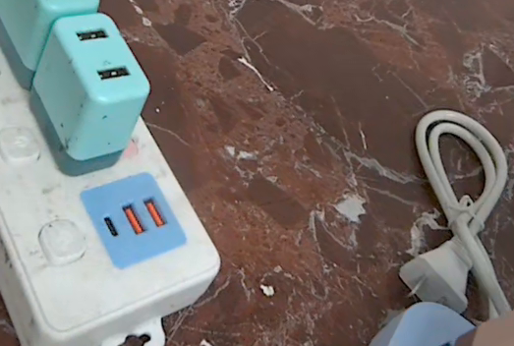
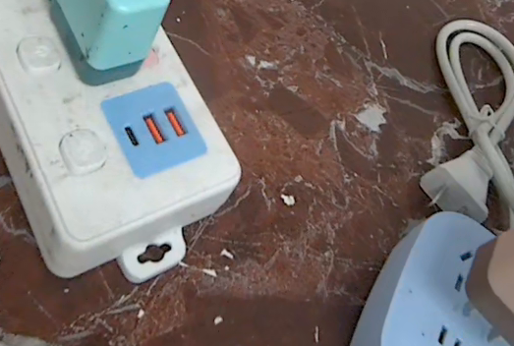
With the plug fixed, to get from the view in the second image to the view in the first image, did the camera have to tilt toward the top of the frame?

Yes.

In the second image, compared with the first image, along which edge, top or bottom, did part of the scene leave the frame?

Top.

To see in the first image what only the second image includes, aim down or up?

Down.

